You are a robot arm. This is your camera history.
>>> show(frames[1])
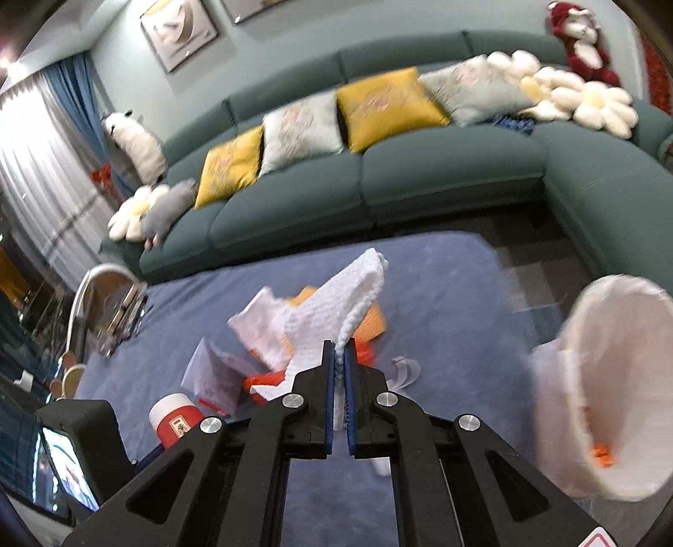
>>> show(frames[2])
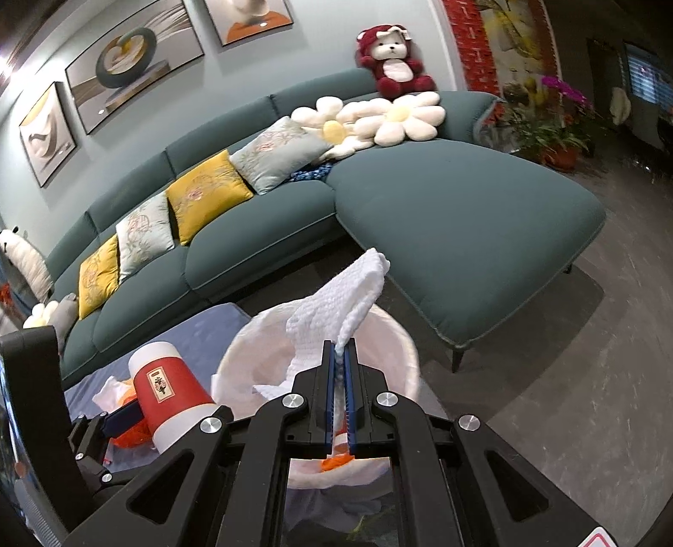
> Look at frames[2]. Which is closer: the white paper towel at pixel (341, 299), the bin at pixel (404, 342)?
the white paper towel
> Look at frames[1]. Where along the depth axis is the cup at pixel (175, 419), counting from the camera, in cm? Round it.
17 cm
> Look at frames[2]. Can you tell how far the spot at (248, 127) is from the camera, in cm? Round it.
134 cm
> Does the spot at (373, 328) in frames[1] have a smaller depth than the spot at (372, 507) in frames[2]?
yep
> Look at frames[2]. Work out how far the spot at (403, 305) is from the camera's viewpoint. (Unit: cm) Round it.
97 cm
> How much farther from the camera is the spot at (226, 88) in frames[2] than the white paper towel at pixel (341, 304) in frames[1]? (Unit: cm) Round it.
113 cm
